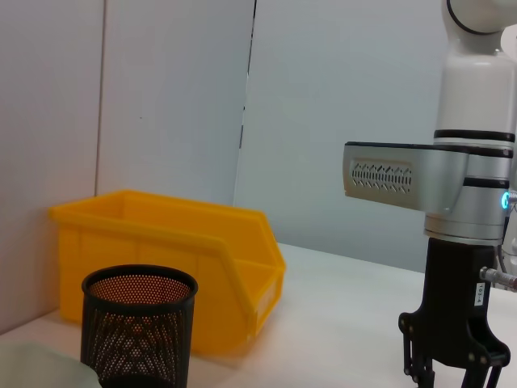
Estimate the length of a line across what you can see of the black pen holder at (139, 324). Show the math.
Actual size ≈ 7.6 cm
Edge pixels: (81, 325), (191, 327)
Size in pixels = √((191 - 81)² + (327 - 325)²) = 110 px
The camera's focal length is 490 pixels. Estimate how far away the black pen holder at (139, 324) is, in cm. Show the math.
Distance from the camera = focal length · actual size / size in pixels = 490 · 7.6 / 110 = 33.9 cm
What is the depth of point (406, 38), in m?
0.867
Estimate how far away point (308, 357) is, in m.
0.491
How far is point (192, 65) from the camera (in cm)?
72.7
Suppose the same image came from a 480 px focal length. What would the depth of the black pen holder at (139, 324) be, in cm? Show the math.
Distance from the camera = focal length · actual size / size in pixels = 480 · 7.6 / 110 = 33.2 cm
